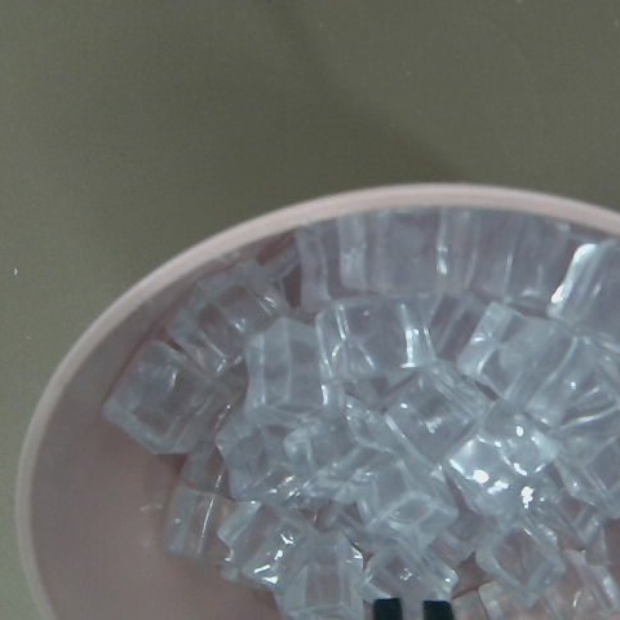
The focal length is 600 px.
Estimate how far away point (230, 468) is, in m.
0.180
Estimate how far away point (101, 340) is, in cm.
12.2
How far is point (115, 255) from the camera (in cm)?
21.9
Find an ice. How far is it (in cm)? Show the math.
Position in the image: (164, 401)
Edge pixels: (124, 374), (208, 432)
Size in the image = sqrt((208 - 124)^2 + (432 - 374)^2) = 102 px
Physical size ≈ 3.0 cm
Distance from the camera = focal length * physical size / size in the image = 600 * 3.0 / 102 = 17.6 cm
